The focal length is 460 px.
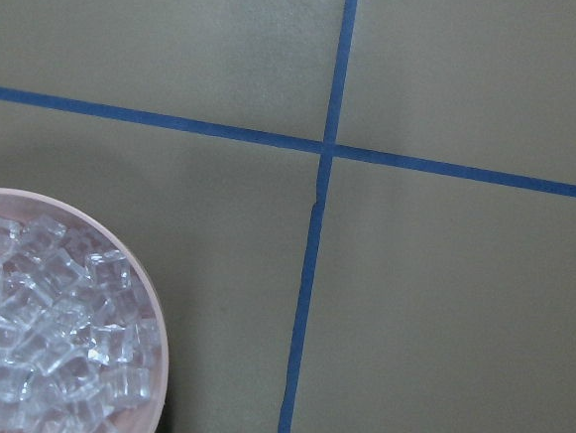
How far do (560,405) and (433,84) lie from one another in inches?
11.15

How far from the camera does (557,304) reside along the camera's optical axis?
384 millimetres

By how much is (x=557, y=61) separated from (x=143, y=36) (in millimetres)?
345

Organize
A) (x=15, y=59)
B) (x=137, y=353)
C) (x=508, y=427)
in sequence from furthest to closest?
1. (x=508, y=427)
2. (x=15, y=59)
3. (x=137, y=353)

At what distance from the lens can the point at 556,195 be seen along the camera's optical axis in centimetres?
38.6

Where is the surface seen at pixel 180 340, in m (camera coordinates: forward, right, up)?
(0.359, -0.084, -0.097)

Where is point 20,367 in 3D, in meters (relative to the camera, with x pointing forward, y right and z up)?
(0.289, -0.171, -0.096)

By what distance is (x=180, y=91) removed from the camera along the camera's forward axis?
0.364 meters

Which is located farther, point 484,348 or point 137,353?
point 484,348

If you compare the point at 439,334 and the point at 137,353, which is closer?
the point at 137,353

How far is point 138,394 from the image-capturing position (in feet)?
0.987

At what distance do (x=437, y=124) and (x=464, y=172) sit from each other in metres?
0.045

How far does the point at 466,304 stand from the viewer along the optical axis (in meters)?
0.378

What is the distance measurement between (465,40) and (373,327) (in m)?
0.249

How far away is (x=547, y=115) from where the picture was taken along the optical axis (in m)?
0.387

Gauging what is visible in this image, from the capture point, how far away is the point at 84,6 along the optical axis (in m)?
0.359

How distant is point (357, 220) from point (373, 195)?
2.5cm

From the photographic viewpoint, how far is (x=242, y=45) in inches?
14.50

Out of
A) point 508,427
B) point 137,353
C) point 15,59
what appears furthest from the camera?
point 508,427

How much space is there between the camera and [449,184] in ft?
1.243

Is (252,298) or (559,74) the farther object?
(559,74)

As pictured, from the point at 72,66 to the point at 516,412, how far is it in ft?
1.484

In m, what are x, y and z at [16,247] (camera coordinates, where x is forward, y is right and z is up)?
(0.303, -0.182, -0.021)
